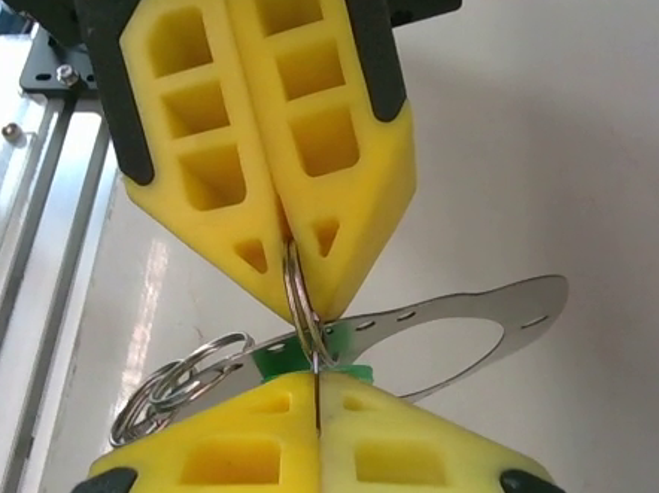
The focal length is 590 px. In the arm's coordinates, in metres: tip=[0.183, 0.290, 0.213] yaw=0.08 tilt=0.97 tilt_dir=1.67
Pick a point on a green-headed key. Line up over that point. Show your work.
Green-headed key: at (310, 361)
Going straight down, the gripper lands at: (324, 476)
Gap right in the picture ≈ -0.001 m
Gap up in the picture ≈ 0.008 m
Picture right, in the arm's axes = (cos(yaw), sin(yaw)) = (cos(0.08), sin(0.08)) = (0.997, 0.080)
Picture up, in the arm's axes = (-sin(yaw), cos(yaw)) = (-0.080, 0.997)
Move = gap right × picture right + gap up × picture up = -0.001 × (0.997, 0.080) + 0.008 × (-0.080, 0.997) = (-0.002, 0.008) m
Goal = tip + move = (0.183, 0.290) + (-0.002, 0.008) = (0.181, 0.298) m
Distance to move = √((-0.002)² + 0.008²) = 0.008 m
Lined up before moving (within 0.02 m)? 0.008 < 0.02, so yes
